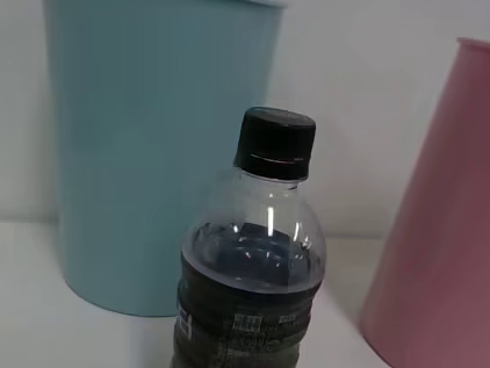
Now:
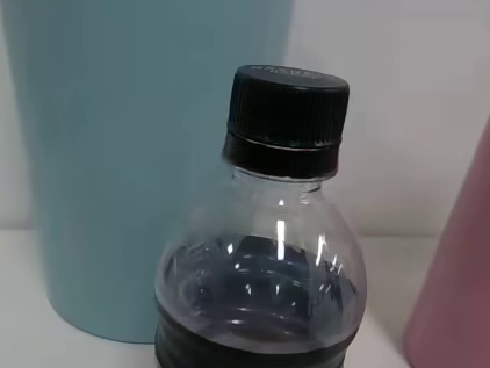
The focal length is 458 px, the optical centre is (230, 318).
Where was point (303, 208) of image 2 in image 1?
[285, 199]
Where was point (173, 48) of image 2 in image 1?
[187, 82]
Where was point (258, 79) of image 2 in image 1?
[259, 118]
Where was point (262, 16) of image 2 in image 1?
[254, 60]
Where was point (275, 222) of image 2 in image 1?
[267, 208]
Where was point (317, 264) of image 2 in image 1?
[294, 240]
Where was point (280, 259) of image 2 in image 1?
[270, 235]
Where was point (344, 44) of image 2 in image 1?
[315, 75]
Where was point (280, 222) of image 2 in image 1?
[270, 209]
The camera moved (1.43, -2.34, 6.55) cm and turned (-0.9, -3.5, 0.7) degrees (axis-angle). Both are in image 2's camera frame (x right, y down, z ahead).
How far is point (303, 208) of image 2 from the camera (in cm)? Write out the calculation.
Same point in image 1: (285, 199)
Lens distortion: small
Without the rotation = (285, 199) rotated by (0.9, 3.5, -0.7) degrees = (312, 189)
Parallax in y = 189 - 208 = -19 px
Pixels from centre = 189 - 318 = -129 px
Depth = (focal length * move down - pixels from centre * move ahead) / parallax = (458 * (-2.34) - (-129) * 6.55) / (-19) = (-1071.72 - (-844.95)) / (-19) = -226.77 / (-19) = 11.9 cm
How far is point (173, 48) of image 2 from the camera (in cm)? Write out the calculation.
Same point in image 1: (187, 82)
Lens distortion: small
Without the rotation = (187, 82) rotated by (0.9, 3.5, -0.7) degrees = (212, 74)
Parallax in x = 212 - 173 = 39 px
Pixels from centre = 212 - 230 = -18 px
Depth = (focal length * move right - pixels from centre * move ahead) / parallax = (458 * 1.43 - (-18) * 6.55) / 39 = (654.94 - (-117.9)) / 39 = 772.84 / 39 = 19.8 cm
